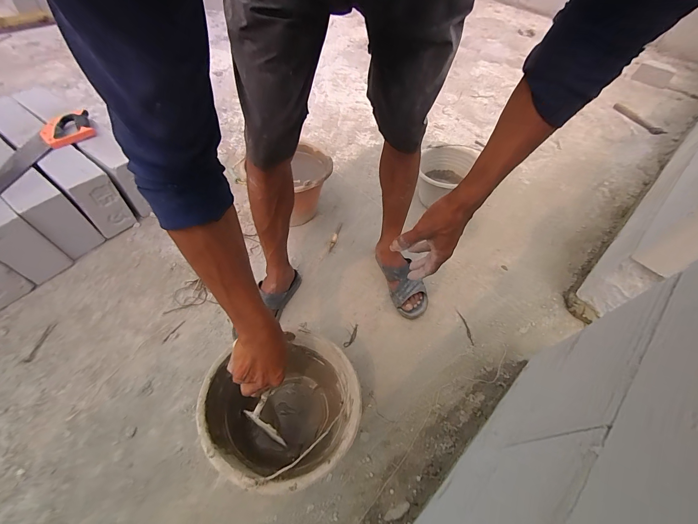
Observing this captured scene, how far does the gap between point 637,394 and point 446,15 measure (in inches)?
23.05

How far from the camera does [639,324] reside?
1.438ft

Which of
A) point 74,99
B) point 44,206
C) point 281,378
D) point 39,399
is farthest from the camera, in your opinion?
point 74,99

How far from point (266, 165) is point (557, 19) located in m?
0.443

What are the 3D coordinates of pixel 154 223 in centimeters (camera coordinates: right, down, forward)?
(-65.2, -13.0, 101.5)

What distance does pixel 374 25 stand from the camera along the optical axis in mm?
492

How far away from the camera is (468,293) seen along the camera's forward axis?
972 millimetres

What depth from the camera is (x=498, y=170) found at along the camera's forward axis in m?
0.374

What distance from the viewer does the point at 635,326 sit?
44.3cm

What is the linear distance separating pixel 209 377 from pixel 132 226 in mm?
723

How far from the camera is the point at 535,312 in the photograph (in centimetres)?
95.8

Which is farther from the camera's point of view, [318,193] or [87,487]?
[318,193]

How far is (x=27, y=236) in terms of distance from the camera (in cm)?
79.1

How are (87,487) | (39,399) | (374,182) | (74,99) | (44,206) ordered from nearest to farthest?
(87,487) < (39,399) < (44,206) < (374,182) < (74,99)

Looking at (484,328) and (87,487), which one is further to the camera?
(484,328)

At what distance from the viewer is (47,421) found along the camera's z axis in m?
0.669

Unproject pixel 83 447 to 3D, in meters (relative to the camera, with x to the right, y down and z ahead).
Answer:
(-0.570, 0.397, 0.649)

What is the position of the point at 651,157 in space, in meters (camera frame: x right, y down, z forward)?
(1.636, -0.563, 1.636)

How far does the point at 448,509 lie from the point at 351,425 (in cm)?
19.8

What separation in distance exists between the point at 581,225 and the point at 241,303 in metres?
1.382

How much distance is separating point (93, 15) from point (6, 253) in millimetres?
949

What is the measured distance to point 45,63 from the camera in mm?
1648
